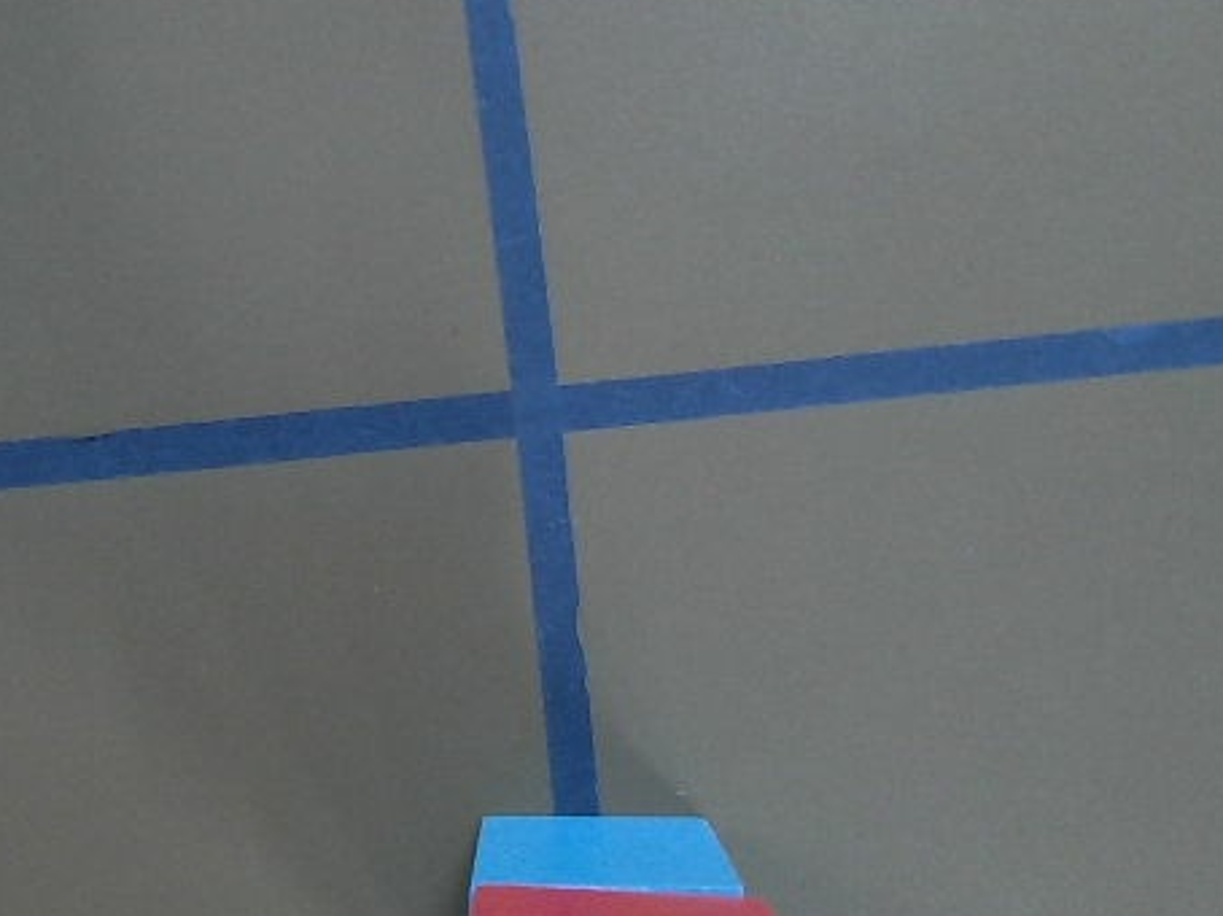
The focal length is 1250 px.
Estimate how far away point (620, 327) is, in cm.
26.1
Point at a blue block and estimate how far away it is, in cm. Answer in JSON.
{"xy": [610, 844], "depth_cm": 24.2}
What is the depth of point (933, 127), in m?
0.260
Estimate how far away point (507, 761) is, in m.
0.264
